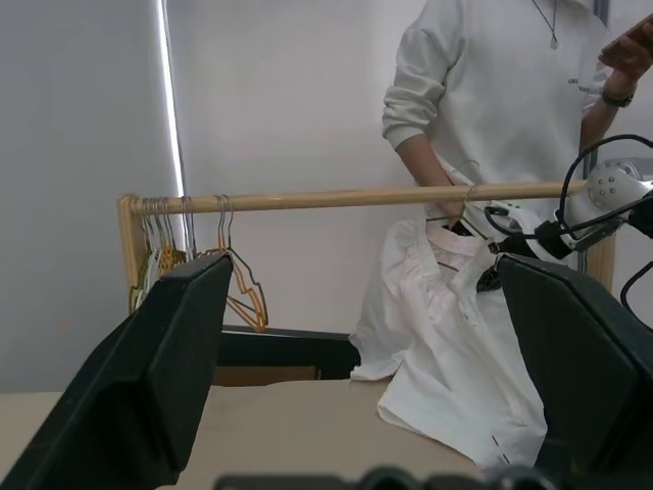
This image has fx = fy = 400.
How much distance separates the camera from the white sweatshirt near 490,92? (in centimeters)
Somewhere near 84.5 cm.
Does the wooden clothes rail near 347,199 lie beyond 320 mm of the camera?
Yes.
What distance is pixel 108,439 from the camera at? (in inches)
I'd say 2.4 in.
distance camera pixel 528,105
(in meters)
The camera is 0.850 m from pixel 528,105.
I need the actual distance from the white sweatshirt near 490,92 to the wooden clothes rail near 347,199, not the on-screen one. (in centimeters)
It's about 40.3 cm.
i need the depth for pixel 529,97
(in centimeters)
Somewhere near 84.7 cm.
